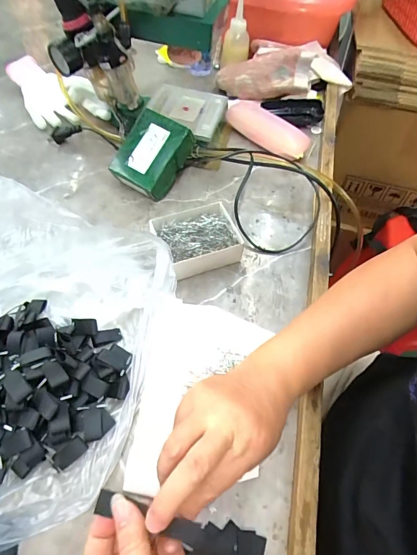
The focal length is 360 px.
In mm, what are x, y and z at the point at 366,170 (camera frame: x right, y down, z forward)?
(358, -241, 812)

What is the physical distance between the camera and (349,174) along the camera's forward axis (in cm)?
83.0

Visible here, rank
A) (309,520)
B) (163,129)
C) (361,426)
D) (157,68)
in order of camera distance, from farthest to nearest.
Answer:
(157,68) → (163,129) → (361,426) → (309,520)

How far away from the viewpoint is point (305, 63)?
0.617m

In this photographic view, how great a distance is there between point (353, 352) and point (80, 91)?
565 millimetres

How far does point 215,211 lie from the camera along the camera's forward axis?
48.5cm

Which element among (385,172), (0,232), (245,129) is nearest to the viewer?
(0,232)

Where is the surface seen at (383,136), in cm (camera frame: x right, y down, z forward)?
(35.7, -28.6, 73.1)

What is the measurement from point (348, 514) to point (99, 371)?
0.262 metres

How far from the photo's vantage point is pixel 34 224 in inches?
17.70

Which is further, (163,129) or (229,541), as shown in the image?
(163,129)

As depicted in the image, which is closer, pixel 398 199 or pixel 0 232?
pixel 0 232

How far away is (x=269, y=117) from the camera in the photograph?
59.3cm

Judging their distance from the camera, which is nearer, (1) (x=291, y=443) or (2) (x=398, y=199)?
(1) (x=291, y=443)

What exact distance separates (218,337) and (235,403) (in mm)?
156

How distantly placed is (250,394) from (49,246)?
0.306 m

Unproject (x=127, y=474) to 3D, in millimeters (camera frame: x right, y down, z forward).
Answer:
(-75, 182, 331)

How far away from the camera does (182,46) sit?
46.2 centimetres

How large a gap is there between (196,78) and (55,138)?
1.014 feet

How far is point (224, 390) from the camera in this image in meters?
0.268

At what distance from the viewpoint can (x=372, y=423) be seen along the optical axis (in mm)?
339

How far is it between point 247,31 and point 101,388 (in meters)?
0.659

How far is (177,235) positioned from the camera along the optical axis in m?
0.439
